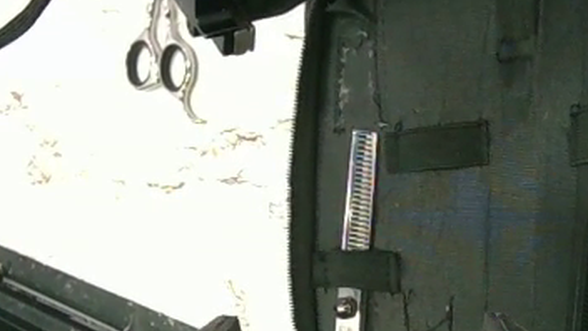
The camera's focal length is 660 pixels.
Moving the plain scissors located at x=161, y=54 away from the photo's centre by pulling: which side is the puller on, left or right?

left

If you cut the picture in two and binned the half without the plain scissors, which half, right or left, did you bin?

right

